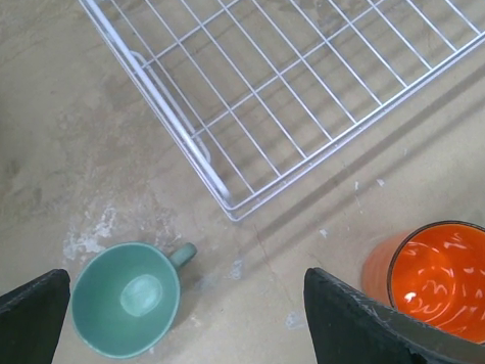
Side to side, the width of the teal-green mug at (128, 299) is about 86 millimetres.
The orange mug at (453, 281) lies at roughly 338 millimetres from the camera.
